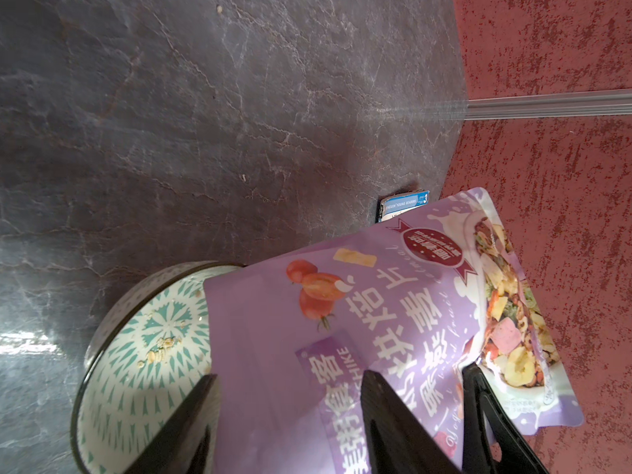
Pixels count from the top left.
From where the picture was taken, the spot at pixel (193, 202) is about 17.8 centimeters away.
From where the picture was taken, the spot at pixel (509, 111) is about 67.7 centimeters away.
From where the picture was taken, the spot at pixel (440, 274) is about 15.6 centimeters away.
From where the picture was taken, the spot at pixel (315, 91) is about 25.1 centimeters away.
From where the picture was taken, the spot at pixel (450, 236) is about 18.2 centimeters away.
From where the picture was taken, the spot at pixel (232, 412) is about 9.5 centimeters away.
